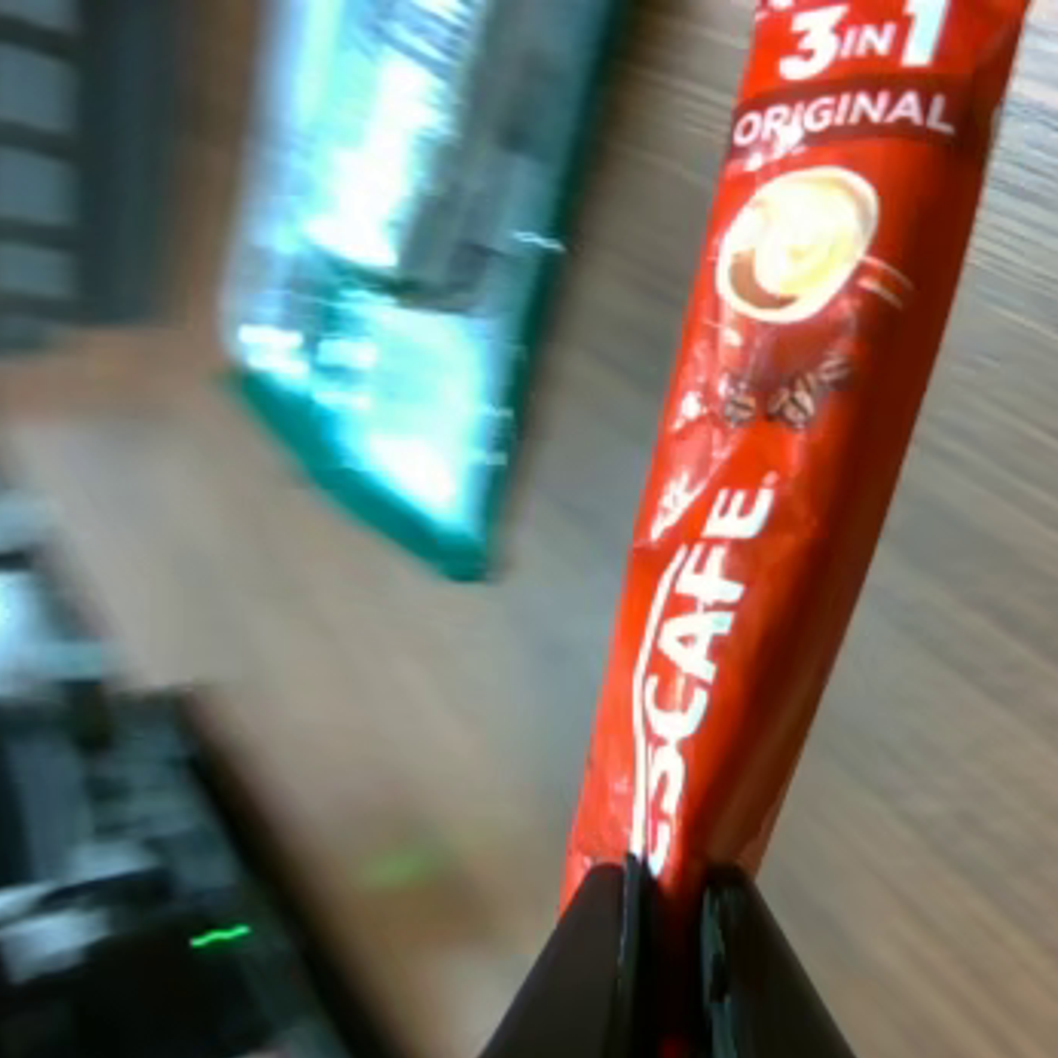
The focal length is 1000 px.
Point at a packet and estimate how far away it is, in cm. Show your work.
Pixel: (869, 105)
Edges: (660, 428), (894, 485)
Size in the image = sqrt((894 - 660)**2 + (485 - 428)**2) = 241 px
Real size ~ 2.4 cm
Depth = focal length * real size / size in the image = 1000 * 2.4 / 241 = 10.0 cm
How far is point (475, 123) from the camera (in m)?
0.219
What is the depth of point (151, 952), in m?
0.360
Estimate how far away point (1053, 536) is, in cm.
16.2
